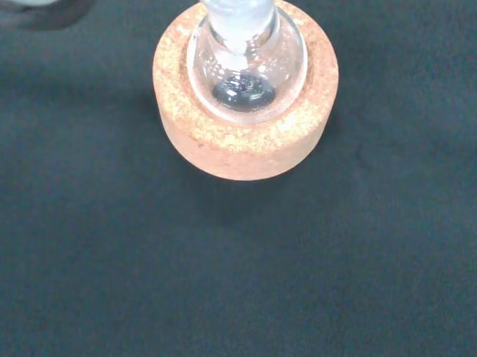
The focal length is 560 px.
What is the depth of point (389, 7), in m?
0.280
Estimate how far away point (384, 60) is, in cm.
27.0
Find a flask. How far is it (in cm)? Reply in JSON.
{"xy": [245, 64], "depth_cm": 21.6}
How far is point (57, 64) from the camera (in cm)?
26.3
